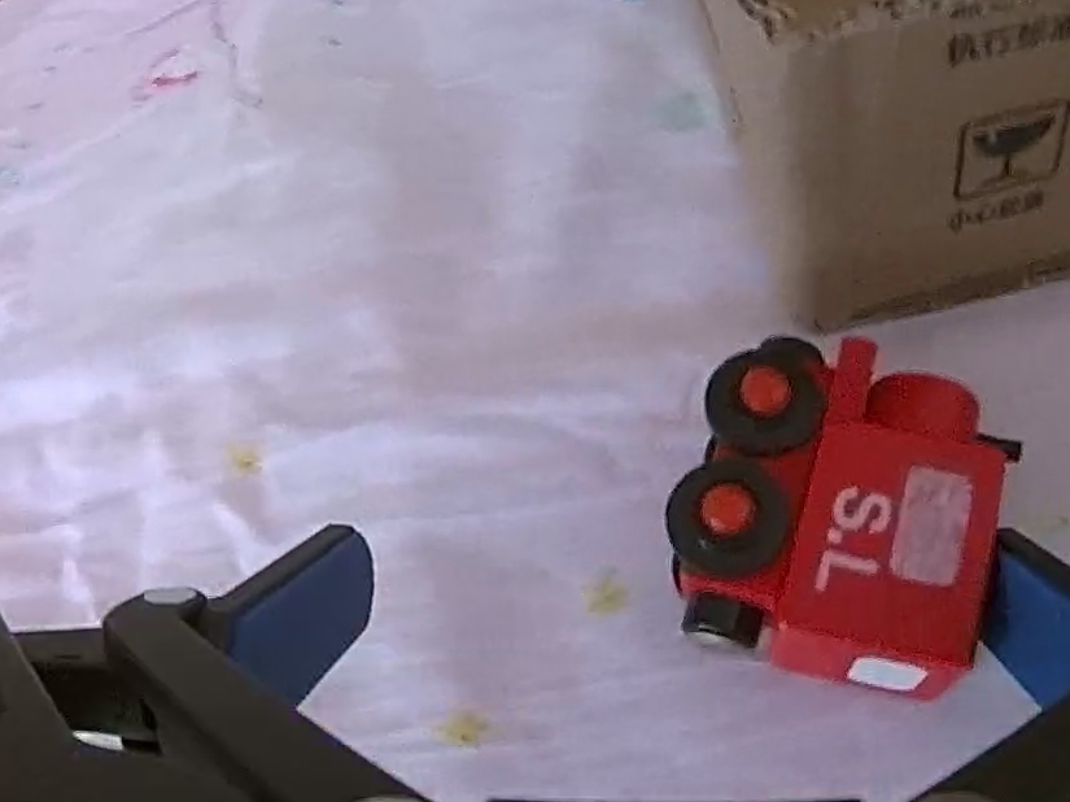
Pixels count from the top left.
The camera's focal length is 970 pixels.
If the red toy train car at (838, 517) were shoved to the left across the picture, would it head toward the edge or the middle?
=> the middle
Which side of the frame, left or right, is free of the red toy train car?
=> left
